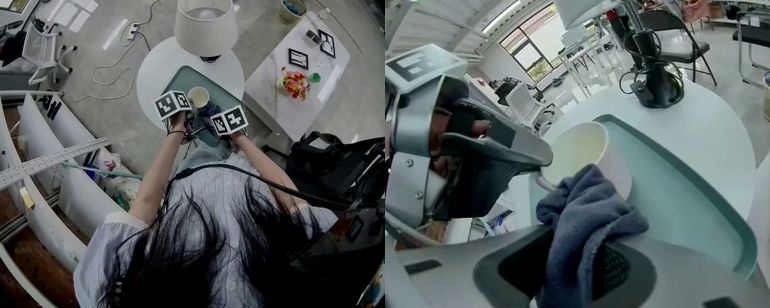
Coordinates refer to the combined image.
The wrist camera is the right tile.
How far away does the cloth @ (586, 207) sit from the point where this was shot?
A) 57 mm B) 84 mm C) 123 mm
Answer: B
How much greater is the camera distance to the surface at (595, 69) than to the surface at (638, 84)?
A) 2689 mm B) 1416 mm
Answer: A
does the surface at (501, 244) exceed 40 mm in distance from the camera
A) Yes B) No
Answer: A
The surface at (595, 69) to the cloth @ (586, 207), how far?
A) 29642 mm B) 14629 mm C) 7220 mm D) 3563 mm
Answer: D
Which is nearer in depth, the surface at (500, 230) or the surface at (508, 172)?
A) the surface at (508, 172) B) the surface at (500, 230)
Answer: A
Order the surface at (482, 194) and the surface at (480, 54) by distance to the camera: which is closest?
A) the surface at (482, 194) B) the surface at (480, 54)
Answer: A
